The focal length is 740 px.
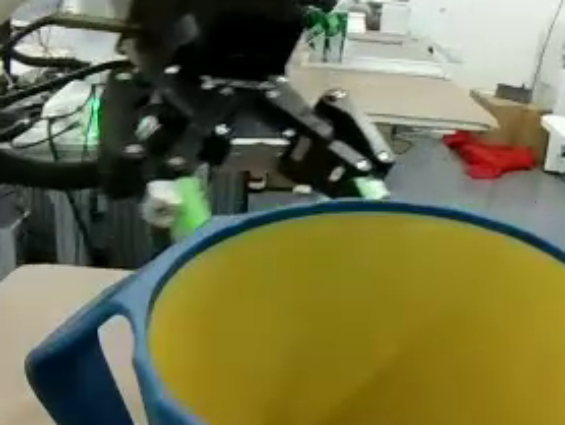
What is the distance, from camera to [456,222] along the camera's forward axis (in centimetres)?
12.4

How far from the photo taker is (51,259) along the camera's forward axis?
7.284 feet

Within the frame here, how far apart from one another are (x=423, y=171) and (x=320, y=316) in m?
3.85

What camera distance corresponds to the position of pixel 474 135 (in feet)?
13.66

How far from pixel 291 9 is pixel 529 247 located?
0.881ft

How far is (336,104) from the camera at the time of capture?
38.8cm

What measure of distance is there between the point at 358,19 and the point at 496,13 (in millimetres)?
1465

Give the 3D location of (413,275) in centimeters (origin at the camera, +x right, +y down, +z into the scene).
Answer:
(2.3, 1.1, 12.9)

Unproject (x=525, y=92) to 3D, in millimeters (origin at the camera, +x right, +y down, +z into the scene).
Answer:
(1549, -780, 4488)

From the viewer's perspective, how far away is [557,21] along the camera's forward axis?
4343 millimetres

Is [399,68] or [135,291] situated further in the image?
[399,68]

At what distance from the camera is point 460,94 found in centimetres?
160.6

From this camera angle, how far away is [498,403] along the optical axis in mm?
125

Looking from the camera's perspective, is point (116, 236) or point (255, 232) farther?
point (116, 236)

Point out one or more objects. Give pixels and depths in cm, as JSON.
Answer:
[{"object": "mug", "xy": [374, 409], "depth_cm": 13.9}]

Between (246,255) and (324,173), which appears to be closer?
(246,255)

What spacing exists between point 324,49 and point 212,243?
1.71 meters

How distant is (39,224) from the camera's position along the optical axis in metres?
2.19
